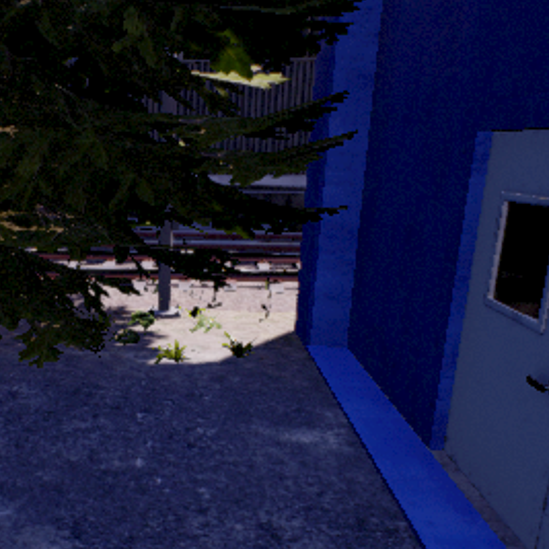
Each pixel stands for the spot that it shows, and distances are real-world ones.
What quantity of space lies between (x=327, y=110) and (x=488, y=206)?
138 cm

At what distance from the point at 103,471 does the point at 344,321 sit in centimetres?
439

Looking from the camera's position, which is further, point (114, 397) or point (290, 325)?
point (290, 325)

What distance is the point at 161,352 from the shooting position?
8.04 meters

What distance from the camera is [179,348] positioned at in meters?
8.27

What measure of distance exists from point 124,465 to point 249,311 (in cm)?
554

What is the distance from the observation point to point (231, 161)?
18.2ft

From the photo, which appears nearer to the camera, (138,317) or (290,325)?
(138,317)

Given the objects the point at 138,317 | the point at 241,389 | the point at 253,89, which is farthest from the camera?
the point at 253,89

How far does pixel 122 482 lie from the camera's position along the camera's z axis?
4726mm

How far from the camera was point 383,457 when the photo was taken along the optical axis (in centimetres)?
552

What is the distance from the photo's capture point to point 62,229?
4078 mm

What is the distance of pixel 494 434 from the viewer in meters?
4.91

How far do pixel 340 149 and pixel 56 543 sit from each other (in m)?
5.74

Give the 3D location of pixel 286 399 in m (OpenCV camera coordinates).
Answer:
(0.08, 1.30, 6.76)

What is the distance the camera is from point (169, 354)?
7697mm

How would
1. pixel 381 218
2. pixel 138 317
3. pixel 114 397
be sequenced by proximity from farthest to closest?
pixel 138 317 → pixel 381 218 → pixel 114 397

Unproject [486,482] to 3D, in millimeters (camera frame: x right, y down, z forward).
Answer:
(1438, 1500, 4961)

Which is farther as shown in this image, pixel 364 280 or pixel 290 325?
pixel 290 325

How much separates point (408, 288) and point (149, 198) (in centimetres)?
280

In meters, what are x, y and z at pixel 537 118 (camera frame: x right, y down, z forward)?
(1.47, -0.88, 4.48)

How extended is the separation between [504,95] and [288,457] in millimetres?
3001

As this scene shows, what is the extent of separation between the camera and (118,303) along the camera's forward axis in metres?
10.4
